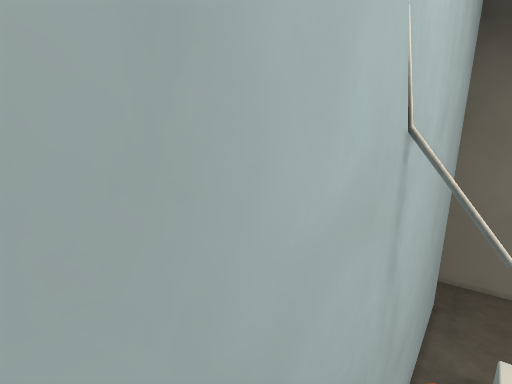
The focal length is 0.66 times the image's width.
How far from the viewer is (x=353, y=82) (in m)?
0.365

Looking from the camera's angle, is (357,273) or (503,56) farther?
(503,56)

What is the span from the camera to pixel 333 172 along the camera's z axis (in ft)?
1.170

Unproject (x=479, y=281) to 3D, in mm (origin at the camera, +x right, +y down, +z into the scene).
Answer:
(1527, 611, 2338)

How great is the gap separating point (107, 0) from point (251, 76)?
99 millimetres

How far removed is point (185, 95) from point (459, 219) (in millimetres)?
2595

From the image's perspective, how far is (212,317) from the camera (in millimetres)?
218

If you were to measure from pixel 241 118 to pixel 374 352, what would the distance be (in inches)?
26.65

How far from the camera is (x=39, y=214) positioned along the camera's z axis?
0.122 m

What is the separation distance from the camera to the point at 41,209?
0.122 m

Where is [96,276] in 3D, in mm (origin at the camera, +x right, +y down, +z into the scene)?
(-67, 36, 144)

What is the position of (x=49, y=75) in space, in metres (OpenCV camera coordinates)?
(-0.071, -0.040, 0.117)

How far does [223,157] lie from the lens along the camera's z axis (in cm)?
20.3

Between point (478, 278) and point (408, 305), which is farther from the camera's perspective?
point (478, 278)

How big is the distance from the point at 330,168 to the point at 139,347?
0.244 metres

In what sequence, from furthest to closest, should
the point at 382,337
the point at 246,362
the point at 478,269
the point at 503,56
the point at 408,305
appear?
the point at 478,269 → the point at 503,56 → the point at 408,305 → the point at 382,337 → the point at 246,362

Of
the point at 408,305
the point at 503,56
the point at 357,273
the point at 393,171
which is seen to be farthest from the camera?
the point at 503,56

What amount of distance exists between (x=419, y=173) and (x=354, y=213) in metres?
0.502

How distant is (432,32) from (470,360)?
5.610ft

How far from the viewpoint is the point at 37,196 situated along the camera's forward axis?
4.73 inches

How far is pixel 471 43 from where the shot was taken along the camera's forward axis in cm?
155.9

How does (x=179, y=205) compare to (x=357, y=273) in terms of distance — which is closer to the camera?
(x=179, y=205)

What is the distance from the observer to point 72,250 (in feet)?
0.439
